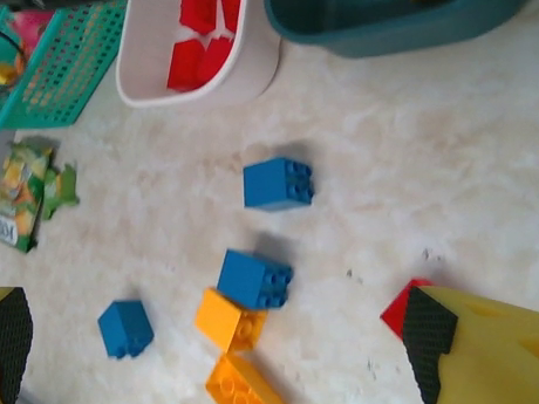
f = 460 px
lateral correction for the blue brick at 277,183: right
distance camera to the red lego at 394,315: 259 mm
the orange lego at 230,324 lateral side: right
gap fingertips the blue lego at 123,323: 351 mm
